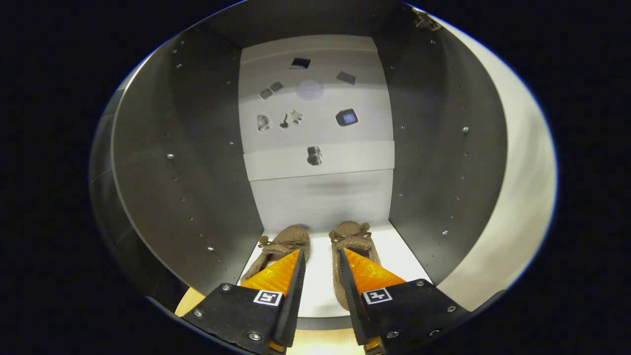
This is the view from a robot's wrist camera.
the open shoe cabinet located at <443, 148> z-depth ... 16.3 cm
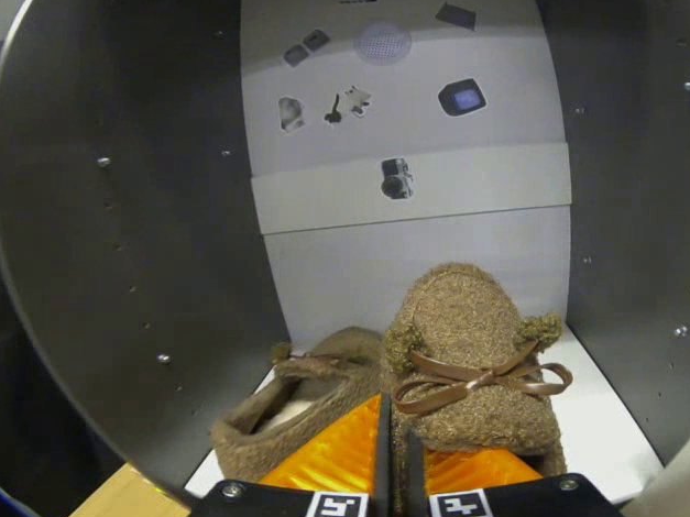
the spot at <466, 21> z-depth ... 28.2 cm
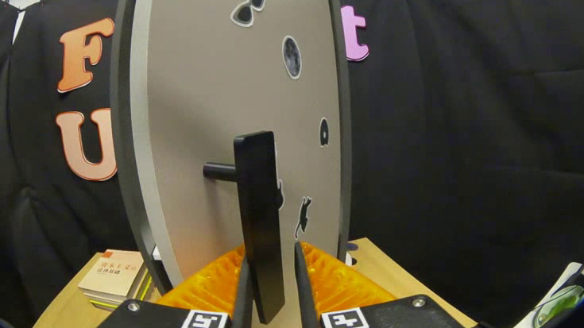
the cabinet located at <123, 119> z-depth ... 31.7 cm
